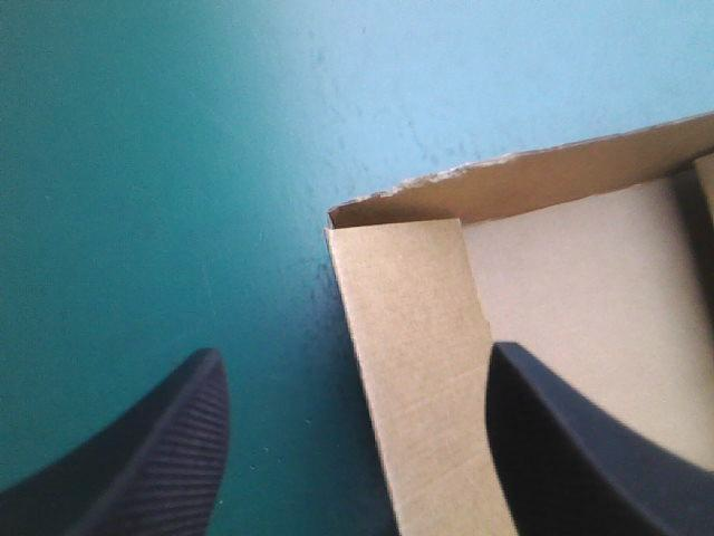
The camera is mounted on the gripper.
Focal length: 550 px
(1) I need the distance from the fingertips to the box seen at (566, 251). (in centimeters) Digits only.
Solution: 25.1
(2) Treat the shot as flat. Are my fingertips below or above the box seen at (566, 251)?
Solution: below
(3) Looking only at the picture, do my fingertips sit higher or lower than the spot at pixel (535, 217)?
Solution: lower
